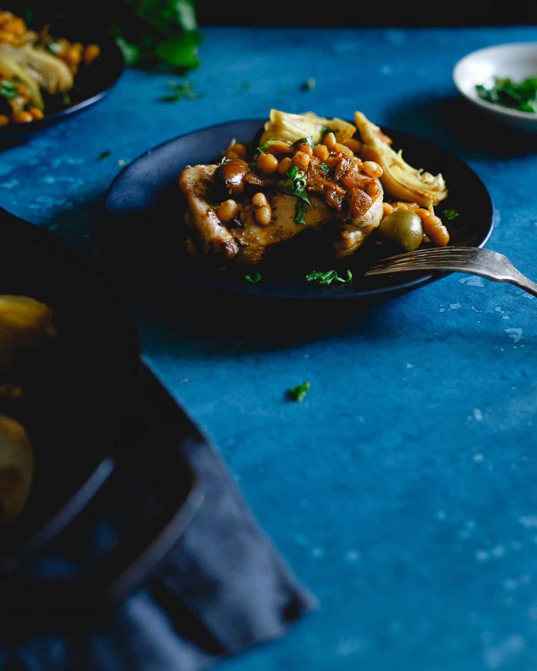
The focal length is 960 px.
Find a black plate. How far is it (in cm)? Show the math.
Position in the image: (285, 269)
Edge pixels: (108, 213), (492, 226)
Apparent size = sqrt((492 - 108)^2 + (226 - 213)^2) = 384 px
Actual size: about 23.5 cm
Distance = focal length * actual size / apparent size = 960 * 23.5 / 384 = 58.8 cm
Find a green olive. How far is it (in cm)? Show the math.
Position in the image: (402, 229)
Edge pixels: (385, 218), (421, 240)
Apparent size = sqrt((421 - 385)^2 + (240 - 218)^2) = 42 px
Actual size: about 2.5 cm
Distance = focal length * actual size / apparent size = 960 * 2.5 / 42 = 57.1 cm
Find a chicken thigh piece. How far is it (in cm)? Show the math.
Position in the image: (257, 235)
Edge pixels: (185, 217), (374, 227)
Apparent size = sqrt((374 - 185)^2 + (227 - 217)^2) = 189 px
Actual size: about 10.9 cm
Distance = focal length * actual size / apparent size = 960 * 10.9 / 189 = 55.4 cm
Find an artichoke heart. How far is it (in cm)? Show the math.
Position in the image: (304, 127)
Edge pixels: (264, 126), (355, 129)
Apparent size = sqrt((355 - 264)^2 + (129 - 126)^2) = 91 px
Actual size: about 5.8 cm
Distance = focal length * actual size / apparent size = 960 * 5.8 / 91 = 61.2 cm
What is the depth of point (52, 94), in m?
0.755
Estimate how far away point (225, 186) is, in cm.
54.9
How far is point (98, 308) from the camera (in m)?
0.484
